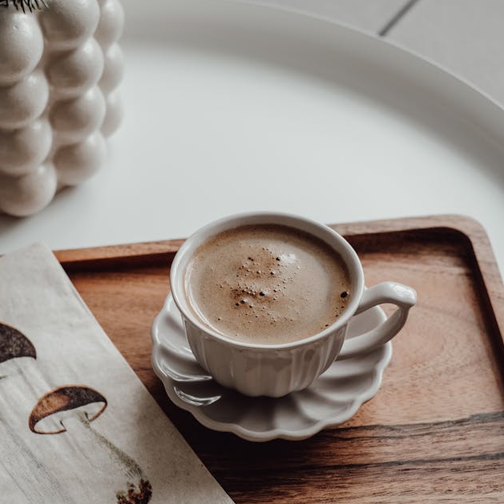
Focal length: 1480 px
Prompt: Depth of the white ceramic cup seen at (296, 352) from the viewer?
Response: Approximately 59.3 cm

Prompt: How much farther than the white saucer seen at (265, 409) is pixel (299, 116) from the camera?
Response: Approximately 16.3 cm

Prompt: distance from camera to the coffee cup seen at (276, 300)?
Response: Approximately 61.2 cm

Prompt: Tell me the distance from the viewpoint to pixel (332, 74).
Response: Approximately 80.6 cm

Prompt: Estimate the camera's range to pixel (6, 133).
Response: Approximately 68.2 cm

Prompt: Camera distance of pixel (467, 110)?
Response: Approximately 77.5 cm

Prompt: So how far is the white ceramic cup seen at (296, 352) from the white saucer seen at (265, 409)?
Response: Approximately 4.0 cm

